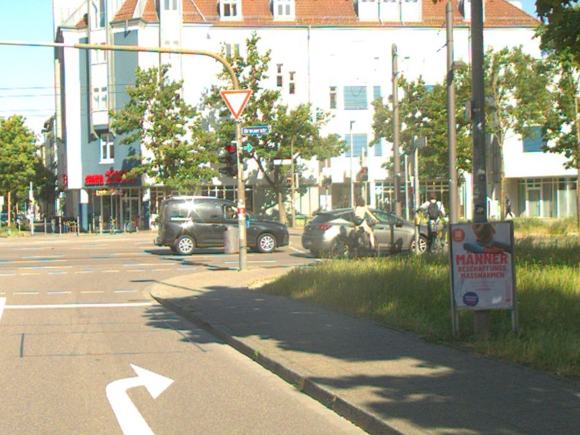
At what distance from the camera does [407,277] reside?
16.0 metres

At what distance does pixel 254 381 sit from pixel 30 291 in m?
13.7

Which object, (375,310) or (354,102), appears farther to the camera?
(354,102)

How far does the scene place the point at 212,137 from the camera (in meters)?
66.0

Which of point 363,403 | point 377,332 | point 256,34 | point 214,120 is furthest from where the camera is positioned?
point 214,120

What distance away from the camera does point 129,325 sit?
1564 centimetres

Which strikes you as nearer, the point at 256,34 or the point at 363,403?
the point at 363,403

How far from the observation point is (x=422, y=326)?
42.1 ft

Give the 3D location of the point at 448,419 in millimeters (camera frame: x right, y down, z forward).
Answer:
(1088, 1333, 7619)

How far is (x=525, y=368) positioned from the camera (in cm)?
969

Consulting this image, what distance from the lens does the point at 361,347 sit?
37.7 ft

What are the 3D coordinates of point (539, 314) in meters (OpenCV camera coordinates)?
(2.98, 1.10, 13.33)

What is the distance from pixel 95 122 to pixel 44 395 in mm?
67220

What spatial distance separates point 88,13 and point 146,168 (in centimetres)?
1577

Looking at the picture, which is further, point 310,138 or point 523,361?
point 310,138

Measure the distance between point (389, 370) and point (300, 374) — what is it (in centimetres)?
86

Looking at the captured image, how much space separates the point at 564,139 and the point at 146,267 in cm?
4488

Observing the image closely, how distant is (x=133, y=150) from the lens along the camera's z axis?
7429 centimetres

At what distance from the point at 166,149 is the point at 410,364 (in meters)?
54.2

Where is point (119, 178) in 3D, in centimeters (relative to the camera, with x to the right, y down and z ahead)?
(-1185, -257, 7492)

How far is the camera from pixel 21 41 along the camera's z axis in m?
26.7

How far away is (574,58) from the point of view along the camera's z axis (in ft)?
54.1

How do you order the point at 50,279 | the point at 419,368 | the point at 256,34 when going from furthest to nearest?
the point at 256,34, the point at 50,279, the point at 419,368
